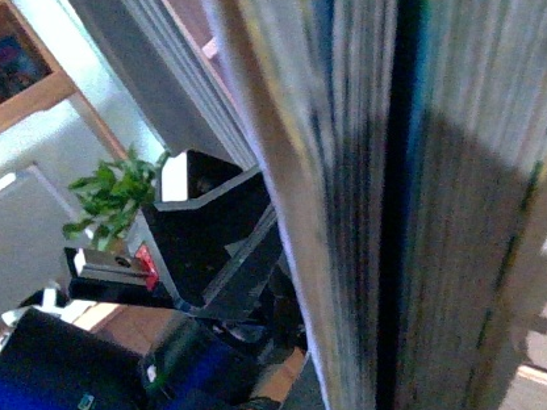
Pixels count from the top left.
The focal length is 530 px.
> Give me the range from the camera to the surface at column 70, row 379. Measure in meters.
~0.242 metres
> Give me the range from the camera to the surface at column 226, row 187. Measure in meters.
~0.220 metres
> Give me the range from the camera to the surface at column 188, row 348. Measure in meters.
~0.236 metres
> Give me the range from the camera to the surface at column 62, row 401. Measure in meters.
~0.237 metres
> Give me the range from the camera to the surface at column 167, row 355. Measure in meters.
~0.243 metres
> Give me the range from the camera to the surface at column 201, row 333. Measure in meters.
~0.233 metres
> What's the distance to the surface at column 236, row 180 from the camera position? Measure in meters.
~0.219 metres
> Please compute the straight-line distance between the surface at column 236, row 180 and the surface at column 188, row 348. Measure in meters.
~0.080 metres
